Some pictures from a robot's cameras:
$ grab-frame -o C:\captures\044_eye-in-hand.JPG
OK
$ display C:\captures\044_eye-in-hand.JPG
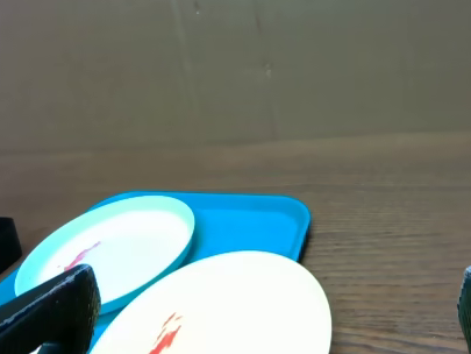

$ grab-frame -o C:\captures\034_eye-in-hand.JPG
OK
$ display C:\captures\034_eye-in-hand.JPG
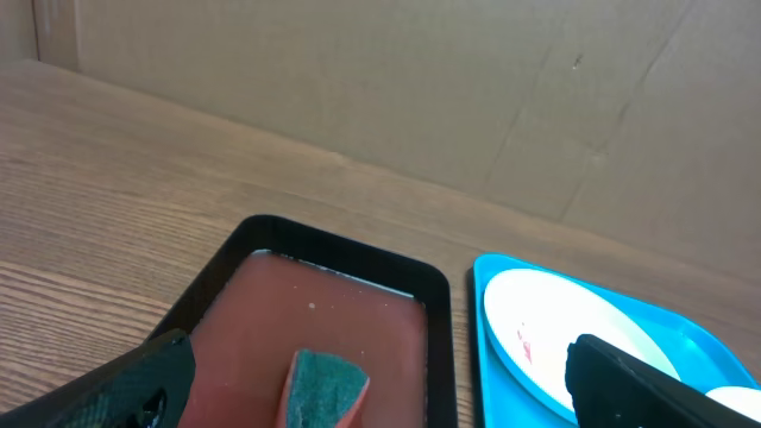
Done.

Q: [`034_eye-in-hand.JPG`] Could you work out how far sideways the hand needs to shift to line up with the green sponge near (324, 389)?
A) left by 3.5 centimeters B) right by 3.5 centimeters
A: A
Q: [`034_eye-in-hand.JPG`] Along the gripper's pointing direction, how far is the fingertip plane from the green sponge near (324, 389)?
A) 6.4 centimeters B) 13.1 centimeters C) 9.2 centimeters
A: C
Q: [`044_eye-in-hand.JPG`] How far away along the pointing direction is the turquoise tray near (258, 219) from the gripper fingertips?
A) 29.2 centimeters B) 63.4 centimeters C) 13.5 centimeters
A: A
